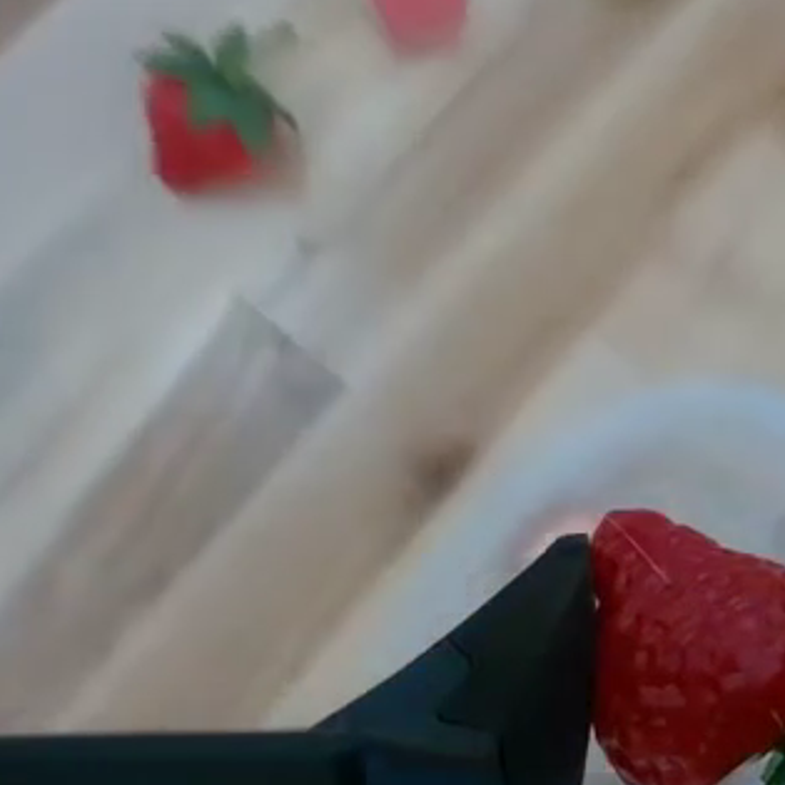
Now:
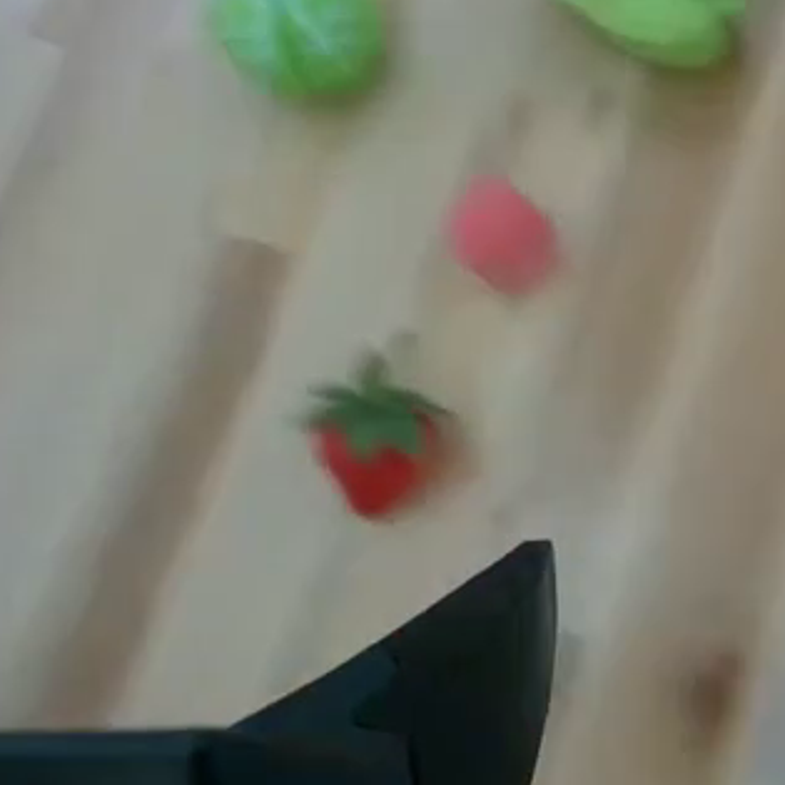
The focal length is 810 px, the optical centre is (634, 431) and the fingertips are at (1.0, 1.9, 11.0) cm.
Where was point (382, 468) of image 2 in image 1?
[212, 143]
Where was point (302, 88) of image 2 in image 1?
out of view
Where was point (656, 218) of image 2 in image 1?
[559, 53]
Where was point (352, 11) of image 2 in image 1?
out of view
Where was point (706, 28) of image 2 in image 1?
out of view
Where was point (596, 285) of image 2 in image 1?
[478, 84]
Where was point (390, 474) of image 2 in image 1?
[218, 153]
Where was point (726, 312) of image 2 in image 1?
[581, 167]
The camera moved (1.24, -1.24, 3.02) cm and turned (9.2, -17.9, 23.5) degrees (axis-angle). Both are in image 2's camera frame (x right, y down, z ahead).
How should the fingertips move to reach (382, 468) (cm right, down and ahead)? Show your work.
Same point in image 1: (212, 143)
Lens distortion: small
Without the rotation = (212, 143) rotated by (-9.2, 17.9, -23.5) degrees = (456, 420)
Parallax in x = 456 - 382 = 74 px
Pixels from centre = 456 - 634 = -178 px
Depth = (focal length * move right - pixels from centre * move ahead) / parallax = (810 * 1.24 - (-178) * 3.02) / 74 = (1004.4 - (-537.56)) / 74 = 1541.96 / 74 = 20.8 cm
Right of the camera = (x - centre x) * depth / focal length = (382 - 634) * 20.8 / 810 = -6.5 cm
Down from the camera = (y - centre y) * depth / focal length = (468 - 431) * 20.8 / 810 = 1.0 cm
Offset = (right, down, depth) - fingertips = (-6.5, 1.0, 20.8) - (1.0, 1.9, 11.0) = (-7.5, -0.9, 9.8) cm
Would the fingertips close on that exact spot? no
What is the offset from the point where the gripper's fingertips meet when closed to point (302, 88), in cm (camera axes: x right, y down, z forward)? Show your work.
Same point in image 1: out of view, so can't triangulate
Depth: about 25.5 cm
Right of the camera = (x - centre x) * depth / focal length = (302 - 634) * 25.5 / 810 = -10.5 cm
Down from the camera = (y - centre y) * depth / focal length = (88 - 431) * 25.5 / 810 = -10.8 cm
Offset = (right, down, depth) - fingertips = (-10.5, -10.8, 25.5) - (1.0, 1.9, 11.0) = (-11.5, -12.7, 14.5) cm
Would the fingertips close on that exact spot? no
